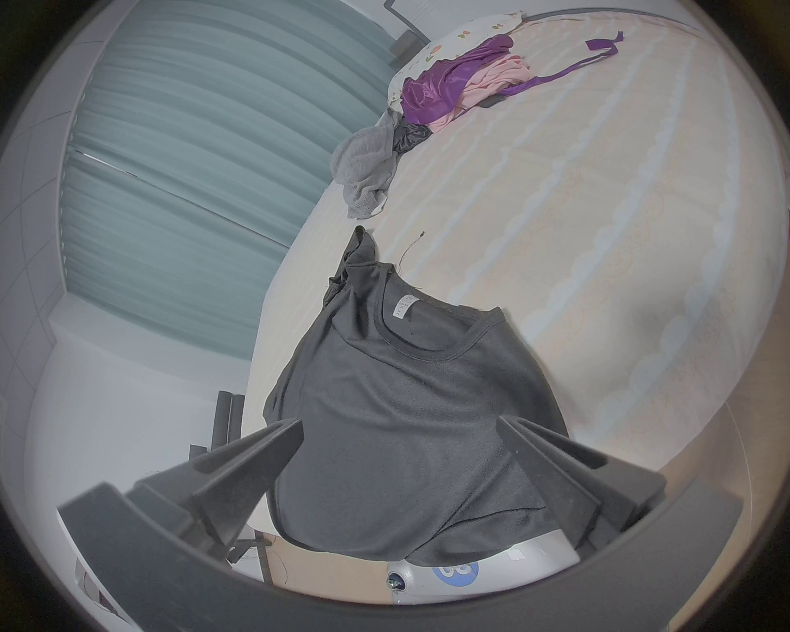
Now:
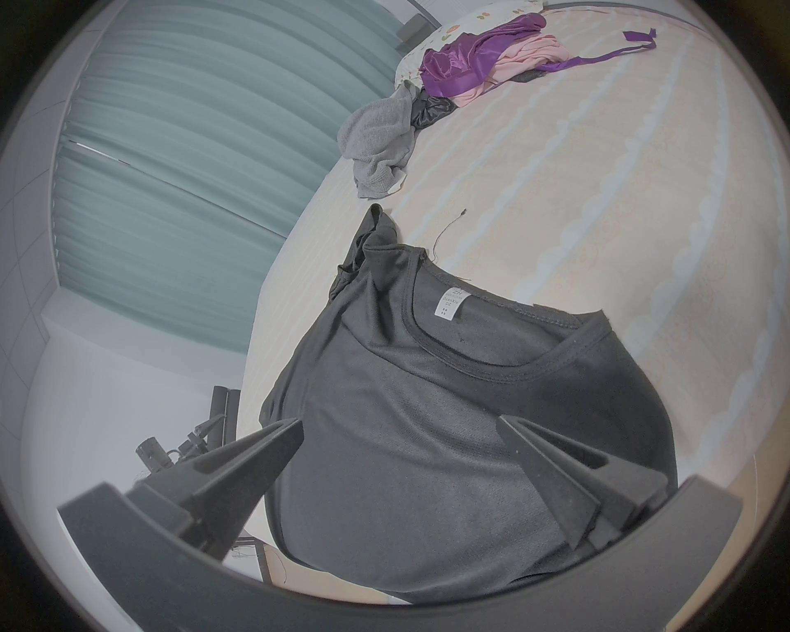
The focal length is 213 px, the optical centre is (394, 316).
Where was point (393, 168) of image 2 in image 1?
[376, 192]
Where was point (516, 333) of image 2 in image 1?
[446, 327]
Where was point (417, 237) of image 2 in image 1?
[389, 254]
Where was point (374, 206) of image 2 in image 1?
[358, 228]
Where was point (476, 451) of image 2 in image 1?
[416, 414]
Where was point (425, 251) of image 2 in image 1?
[393, 266]
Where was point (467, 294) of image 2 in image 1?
[415, 299]
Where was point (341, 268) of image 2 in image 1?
[332, 280]
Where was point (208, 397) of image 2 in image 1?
[213, 402]
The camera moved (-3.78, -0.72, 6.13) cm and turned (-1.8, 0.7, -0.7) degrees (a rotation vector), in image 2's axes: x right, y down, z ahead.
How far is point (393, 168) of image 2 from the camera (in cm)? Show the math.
Match in image 1: (376, 192)
Lens distortion: too large to triangulate
Estimated depth ≈ 32.0 cm
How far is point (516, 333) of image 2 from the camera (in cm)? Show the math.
Match in image 1: (446, 327)
Lens distortion: too large to triangulate
Estimated depth ≈ 13.3 cm
